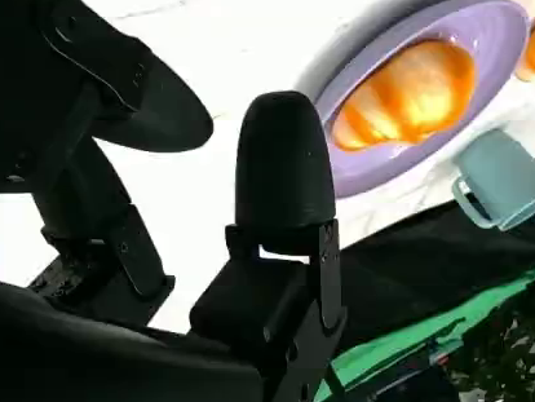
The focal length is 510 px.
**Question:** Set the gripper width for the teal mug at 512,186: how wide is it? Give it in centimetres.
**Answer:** 9.2 centimeters

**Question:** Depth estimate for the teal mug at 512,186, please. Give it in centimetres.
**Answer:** 54.3 centimeters

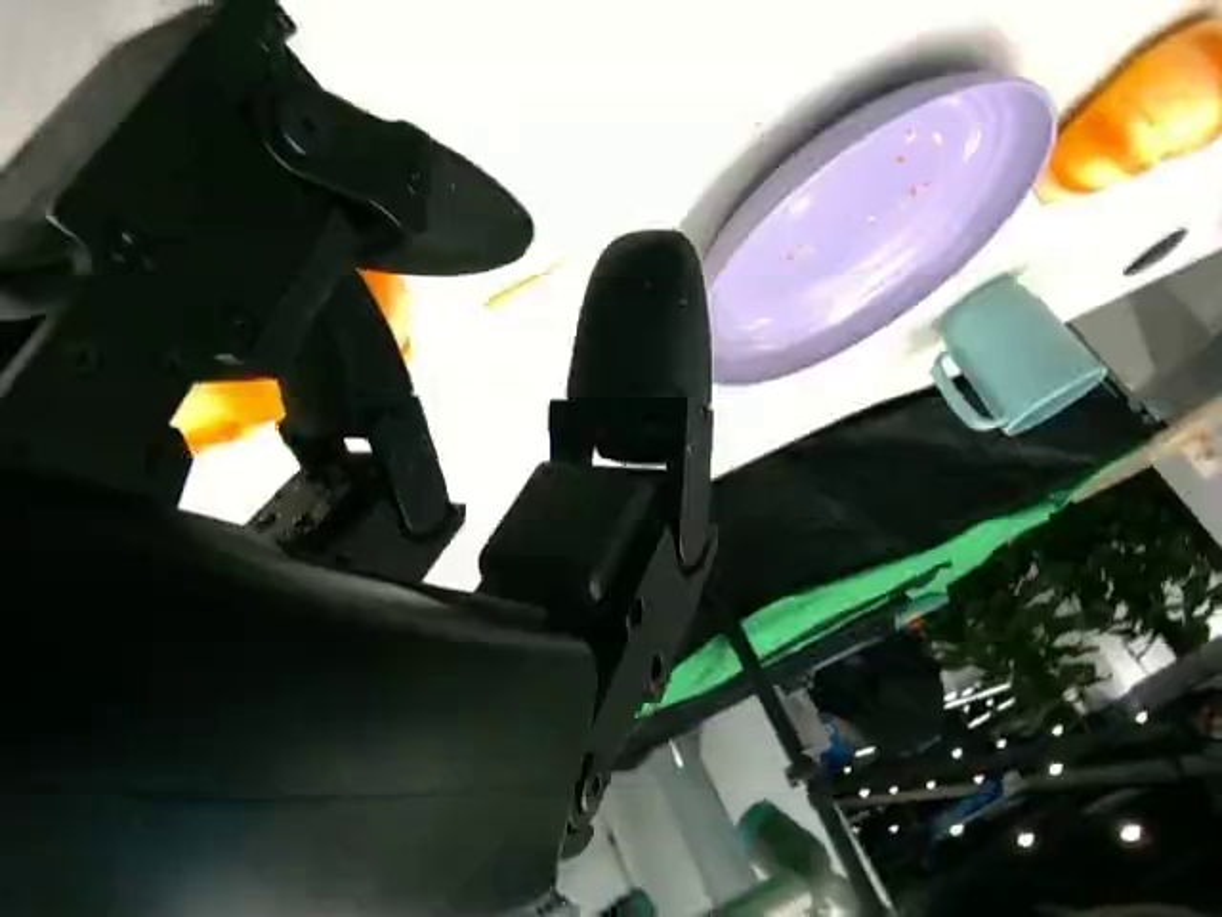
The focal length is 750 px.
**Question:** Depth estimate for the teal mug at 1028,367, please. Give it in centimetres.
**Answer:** 51.7 centimeters

